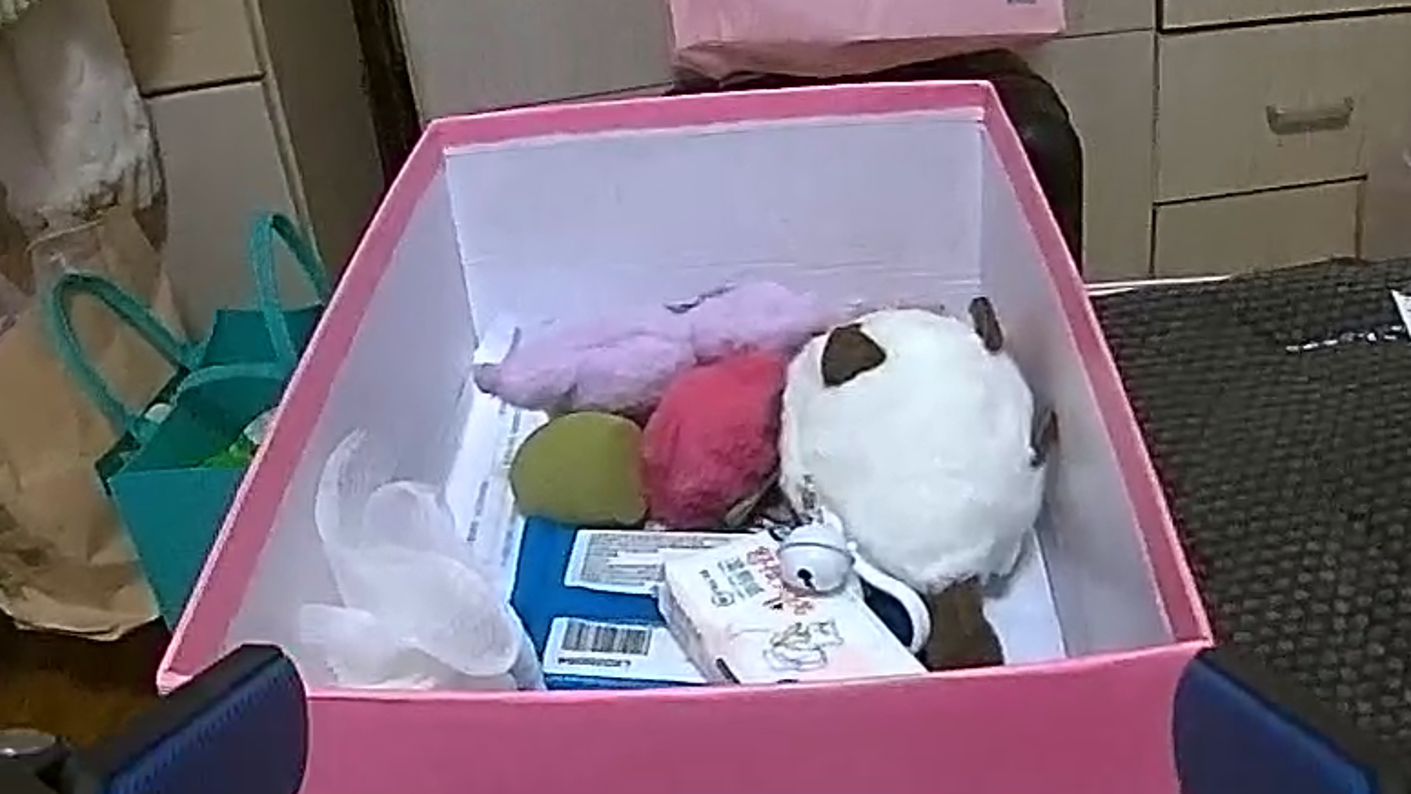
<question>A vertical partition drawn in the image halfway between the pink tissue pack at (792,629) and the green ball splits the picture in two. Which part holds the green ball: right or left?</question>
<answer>left</answer>
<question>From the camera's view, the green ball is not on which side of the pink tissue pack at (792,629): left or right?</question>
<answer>right</answer>
